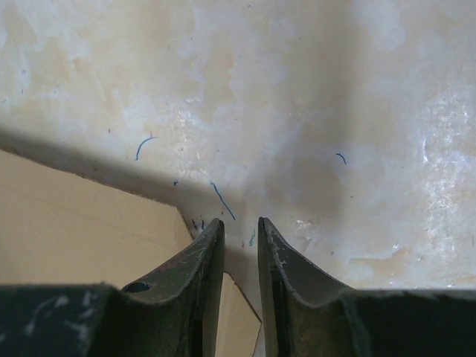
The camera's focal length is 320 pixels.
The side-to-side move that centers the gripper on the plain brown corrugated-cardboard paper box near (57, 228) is 0.127 metres to the left.
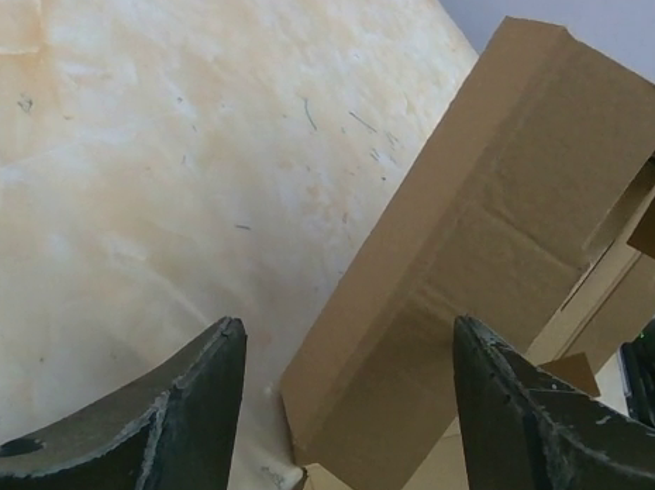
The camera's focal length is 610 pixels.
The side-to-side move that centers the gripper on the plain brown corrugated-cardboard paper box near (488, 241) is 0.036 metres to the right.
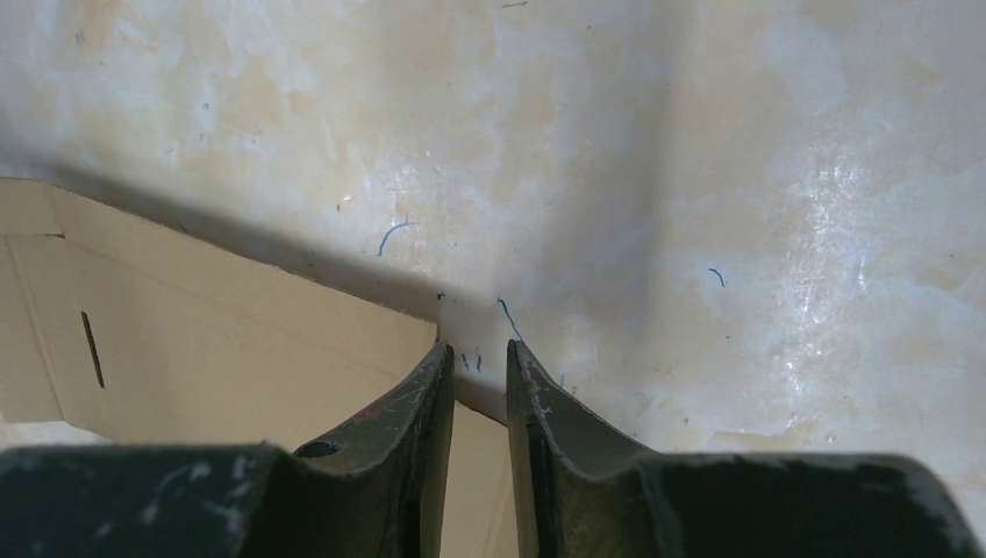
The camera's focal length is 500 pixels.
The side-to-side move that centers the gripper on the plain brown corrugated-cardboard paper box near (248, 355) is 0.101 metres to the left.
